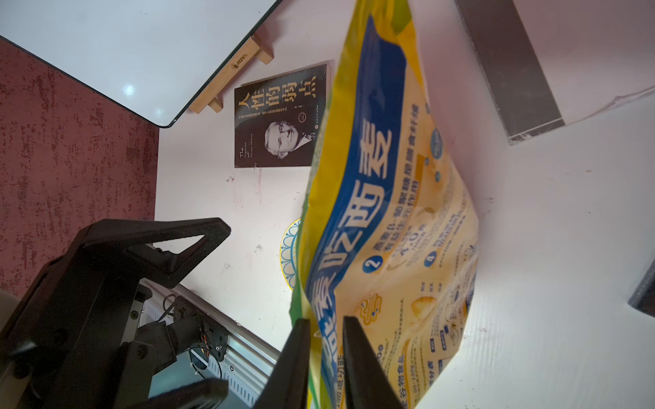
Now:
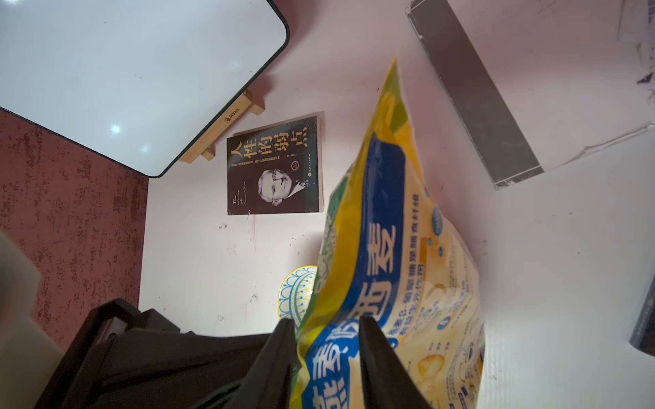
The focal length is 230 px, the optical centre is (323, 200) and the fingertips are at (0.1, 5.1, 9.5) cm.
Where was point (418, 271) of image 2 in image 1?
[412, 188]
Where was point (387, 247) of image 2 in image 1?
[381, 150]
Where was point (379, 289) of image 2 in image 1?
[371, 192]
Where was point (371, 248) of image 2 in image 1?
[365, 147]
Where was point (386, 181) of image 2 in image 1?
[384, 81]
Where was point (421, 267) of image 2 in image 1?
[416, 184]
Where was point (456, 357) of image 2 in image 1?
[444, 298]
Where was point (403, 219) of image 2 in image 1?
[400, 127]
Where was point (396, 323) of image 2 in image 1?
[383, 236]
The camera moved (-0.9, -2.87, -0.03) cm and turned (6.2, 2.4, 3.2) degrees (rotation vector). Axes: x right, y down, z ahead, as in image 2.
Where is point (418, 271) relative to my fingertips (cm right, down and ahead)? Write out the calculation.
Same point in image 1: (412, 188)
Lens distortion: small, but non-square pixels can throw off triangulation
Estimated depth ~ 11.4 cm
Right of the camera ~ 4.7 cm
Down from the camera ~ 3.3 cm
Offset = (right, down, depth) - fingertips = (4.7, 3.3, 11.4) - (0.1, 5.1, 9.5) = (4.6, -1.8, 1.9) cm
Would the fingertips close on that exact spot? no
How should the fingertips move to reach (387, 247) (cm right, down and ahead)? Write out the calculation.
Same point in image 1: (381, 150)
Lens distortion: small, but non-square pixels can throw off triangulation
Estimated depth ~ 9.7 cm
Right of the camera ~ 2.7 cm
Down from the camera ~ 1.8 cm
Offset = (right, down, depth) - fingertips = (2.7, 1.8, 9.7) - (0.1, 5.1, 9.5) = (2.6, -3.3, 0.2) cm
Would the fingertips close on that exact spot? no
